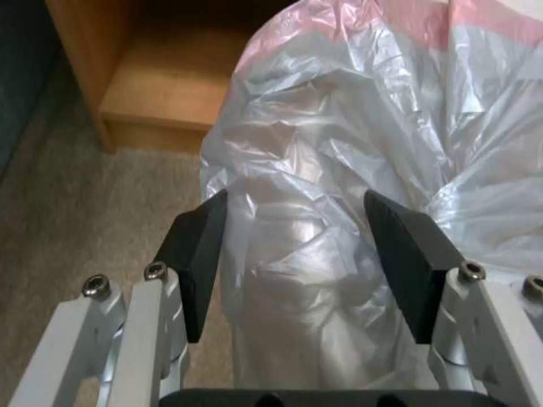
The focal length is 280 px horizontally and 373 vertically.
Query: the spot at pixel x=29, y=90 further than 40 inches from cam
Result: No.
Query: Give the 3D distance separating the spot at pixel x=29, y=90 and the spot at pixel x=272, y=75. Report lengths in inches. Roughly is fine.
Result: As the crow flies, the spot at pixel x=29, y=90 to the spot at pixel x=272, y=75 is 20 inches.
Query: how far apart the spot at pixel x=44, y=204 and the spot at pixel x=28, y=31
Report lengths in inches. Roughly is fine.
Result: As the crow flies, the spot at pixel x=44, y=204 to the spot at pixel x=28, y=31 is 8 inches.
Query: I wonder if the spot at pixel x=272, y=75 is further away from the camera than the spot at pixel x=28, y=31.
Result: No.
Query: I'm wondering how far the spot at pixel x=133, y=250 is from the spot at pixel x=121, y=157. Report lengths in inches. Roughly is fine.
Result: The Euclidean distance from the spot at pixel x=121, y=157 to the spot at pixel x=133, y=250 measures 5 inches.
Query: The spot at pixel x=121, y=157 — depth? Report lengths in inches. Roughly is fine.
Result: The z-distance from the camera to the spot at pixel x=121, y=157 is 18 inches.
